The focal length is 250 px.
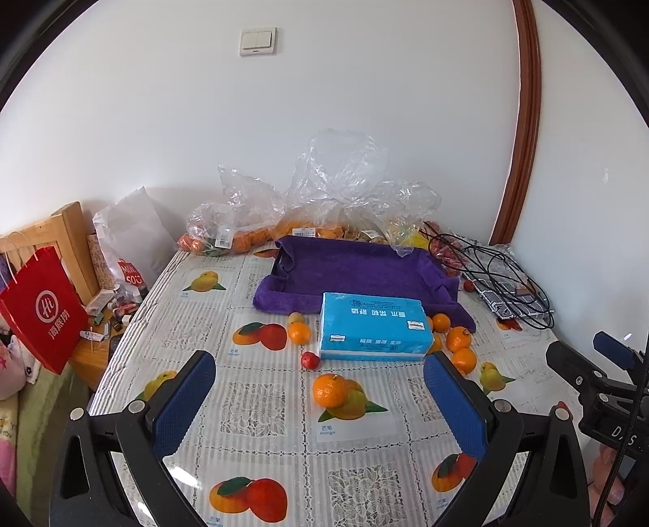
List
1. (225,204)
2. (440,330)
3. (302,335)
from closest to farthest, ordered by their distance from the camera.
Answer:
1. (302,335)
2. (440,330)
3. (225,204)

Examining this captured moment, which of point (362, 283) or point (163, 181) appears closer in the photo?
point (362, 283)

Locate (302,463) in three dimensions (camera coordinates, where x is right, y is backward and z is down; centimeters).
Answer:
(-1.9, -21.6, 19.7)

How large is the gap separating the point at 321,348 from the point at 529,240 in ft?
2.409

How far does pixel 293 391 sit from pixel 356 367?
94 mm

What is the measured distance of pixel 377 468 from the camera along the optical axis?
214 mm

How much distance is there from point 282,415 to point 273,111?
625mm

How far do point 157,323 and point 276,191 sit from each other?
32.2 centimetres

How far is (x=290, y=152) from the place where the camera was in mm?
565

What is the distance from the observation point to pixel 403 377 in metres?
0.321

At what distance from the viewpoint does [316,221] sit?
0.544 meters

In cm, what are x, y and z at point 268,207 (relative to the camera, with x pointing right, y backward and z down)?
(-9.9, -45.7, -14.2)

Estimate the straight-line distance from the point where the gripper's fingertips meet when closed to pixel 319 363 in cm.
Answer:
20.4

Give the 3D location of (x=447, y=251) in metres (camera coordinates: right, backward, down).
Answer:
(0.313, -0.556, -0.073)

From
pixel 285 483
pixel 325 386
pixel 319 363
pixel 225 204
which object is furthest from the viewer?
pixel 225 204

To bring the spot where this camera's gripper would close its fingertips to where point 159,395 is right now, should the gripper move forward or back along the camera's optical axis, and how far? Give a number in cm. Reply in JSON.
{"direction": "back", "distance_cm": 6.2}

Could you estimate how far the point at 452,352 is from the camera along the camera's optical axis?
1.165 ft

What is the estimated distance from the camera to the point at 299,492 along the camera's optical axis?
0.188m

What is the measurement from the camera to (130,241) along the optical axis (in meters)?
0.482

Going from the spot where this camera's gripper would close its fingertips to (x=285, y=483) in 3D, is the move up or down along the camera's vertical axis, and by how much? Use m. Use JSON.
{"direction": "down", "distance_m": 0.175}

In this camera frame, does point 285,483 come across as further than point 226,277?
No

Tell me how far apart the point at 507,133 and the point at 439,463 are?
86.6cm

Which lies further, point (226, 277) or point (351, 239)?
point (351, 239)

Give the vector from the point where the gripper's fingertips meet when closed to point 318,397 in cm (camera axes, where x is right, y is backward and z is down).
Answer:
(-0.2, -13.7, 10.0)

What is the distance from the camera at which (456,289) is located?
44.4cm

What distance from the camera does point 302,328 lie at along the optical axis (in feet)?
1.155

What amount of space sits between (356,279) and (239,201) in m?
0.280
